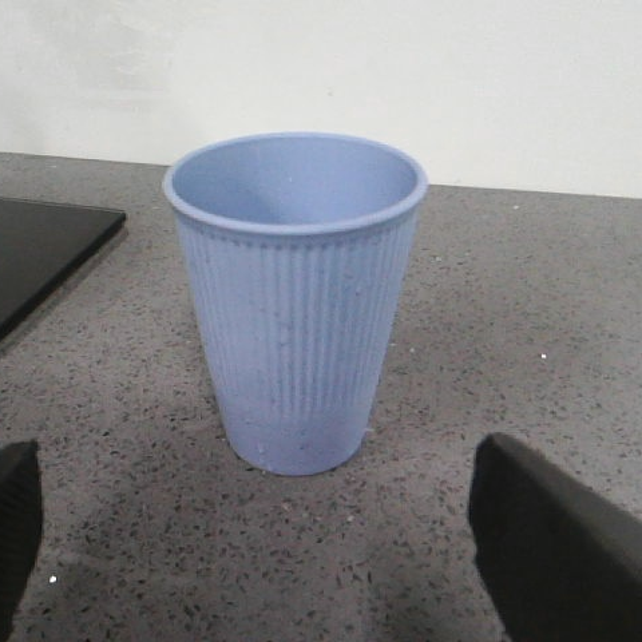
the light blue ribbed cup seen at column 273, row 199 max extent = 11.6cm
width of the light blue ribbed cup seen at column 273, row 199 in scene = 6.6cm
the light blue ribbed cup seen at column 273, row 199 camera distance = 22.8cm
